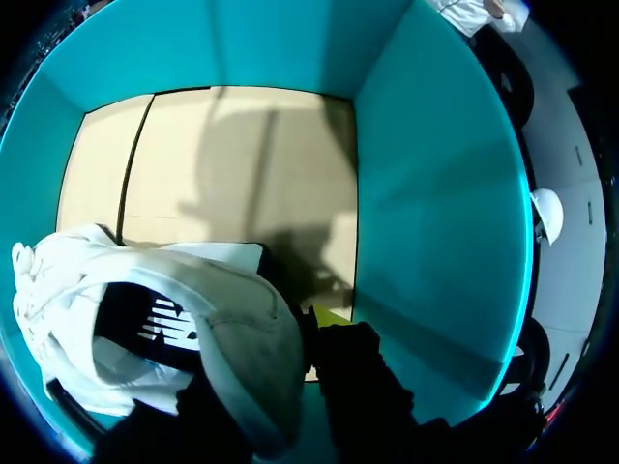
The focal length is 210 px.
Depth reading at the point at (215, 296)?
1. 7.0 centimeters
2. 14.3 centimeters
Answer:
1. 7.0 centimeters
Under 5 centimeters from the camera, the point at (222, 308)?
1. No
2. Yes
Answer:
1. No
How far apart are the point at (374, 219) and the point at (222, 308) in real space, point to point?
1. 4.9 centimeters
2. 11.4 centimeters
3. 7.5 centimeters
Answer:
2. 11.4 centimeters
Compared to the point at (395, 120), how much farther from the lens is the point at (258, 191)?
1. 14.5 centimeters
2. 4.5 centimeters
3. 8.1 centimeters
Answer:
2. 4.5 centimeters
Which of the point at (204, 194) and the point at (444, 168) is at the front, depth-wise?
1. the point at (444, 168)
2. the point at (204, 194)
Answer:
1. the point at (444, 168)
